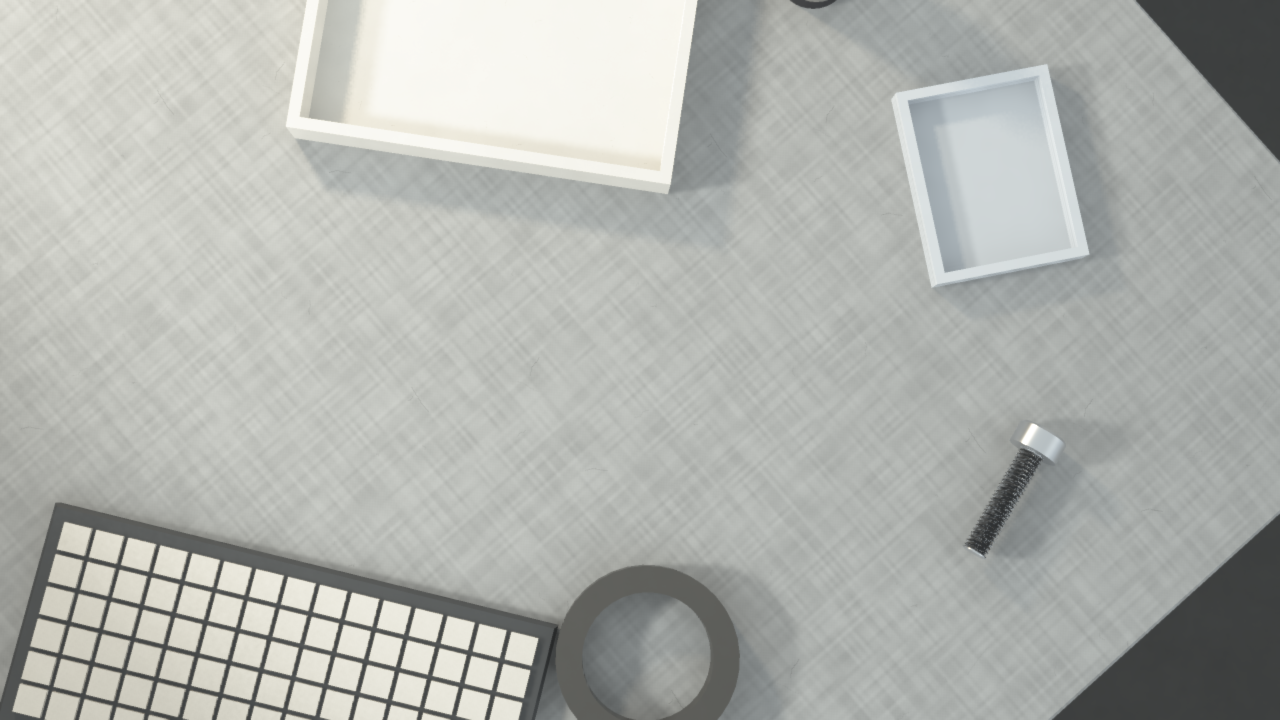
The camera is separated from the tray @ [989, 175] by 1062 millimeters.
The keyboard @ [251, 637] has a depth from the camera of 1010 millimeters.
The bolt @ [1014, 482] sits 1029 millimeters from the camera.
The depth of the spot at [500, 25] is 1060 millimeters.
As the crow flies, the tray @ [989, 175] to the bolt @ [1014, 482] is 187 millimeters.
The spot at [251, 249] lies at roughly 1047 millimeters from the camera.
Relative to the camera, the spot at [398, 685] sits at a depth of 1010 millimeters.
